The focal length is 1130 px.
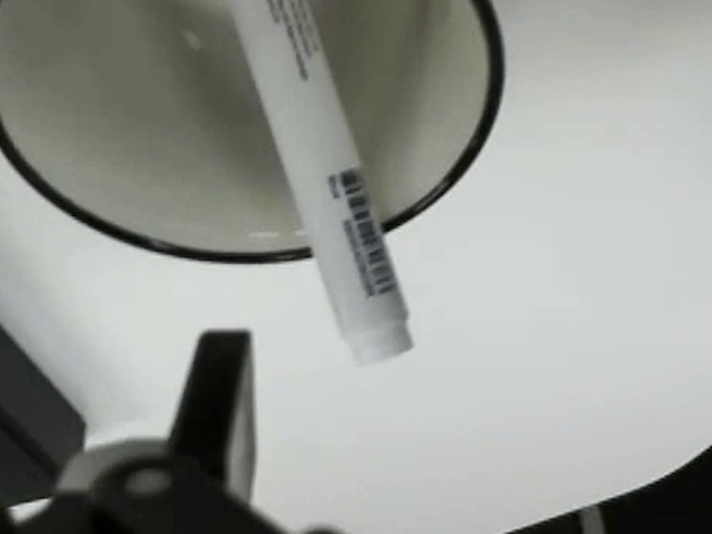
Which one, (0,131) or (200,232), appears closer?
(0,131)

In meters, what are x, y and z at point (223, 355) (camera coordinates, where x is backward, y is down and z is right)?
(-0.149, 0.012, -0.018)

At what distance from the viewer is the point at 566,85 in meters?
0.33

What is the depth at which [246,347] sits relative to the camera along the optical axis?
0.487ft

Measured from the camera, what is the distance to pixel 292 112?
0.23 metres

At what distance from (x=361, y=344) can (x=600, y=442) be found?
0.29m

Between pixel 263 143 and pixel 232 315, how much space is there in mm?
152

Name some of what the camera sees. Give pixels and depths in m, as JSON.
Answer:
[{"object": "white marker", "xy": [303, 88], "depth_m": 0.227}]

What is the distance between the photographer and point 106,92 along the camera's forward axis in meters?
0.23

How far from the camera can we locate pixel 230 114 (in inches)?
10.38

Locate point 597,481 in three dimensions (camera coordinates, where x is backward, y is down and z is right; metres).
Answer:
(-0.513, 0.097, 0.109)

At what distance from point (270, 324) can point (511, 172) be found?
11.0cm

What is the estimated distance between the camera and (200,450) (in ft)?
0.41

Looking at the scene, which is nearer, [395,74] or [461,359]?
[395,74]

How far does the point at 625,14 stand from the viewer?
0.31 m

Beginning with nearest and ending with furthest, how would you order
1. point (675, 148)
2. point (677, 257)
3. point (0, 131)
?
point (0, 131)
point (675, 148)
point (677, 257)

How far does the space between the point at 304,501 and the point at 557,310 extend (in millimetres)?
167

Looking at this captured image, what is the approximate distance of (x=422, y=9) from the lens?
9.17 inches
